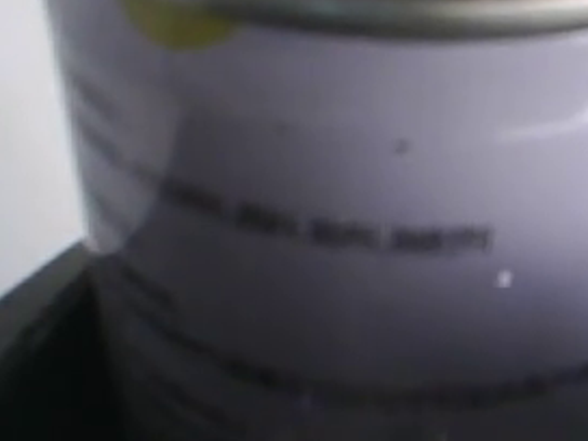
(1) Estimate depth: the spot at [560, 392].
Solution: Around 8.0 centimeters.
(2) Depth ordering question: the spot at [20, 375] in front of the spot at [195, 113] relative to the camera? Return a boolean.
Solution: False
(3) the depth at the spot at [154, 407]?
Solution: Around 9.2 centimeters.
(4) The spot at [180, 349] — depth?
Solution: Around 8.3 centimeters.
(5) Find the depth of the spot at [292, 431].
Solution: Around 8.2 centimeters.
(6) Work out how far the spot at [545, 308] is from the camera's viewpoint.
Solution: Around 7.5 centimeters.
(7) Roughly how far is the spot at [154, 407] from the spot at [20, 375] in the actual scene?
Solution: Around 1.2 centimeters.
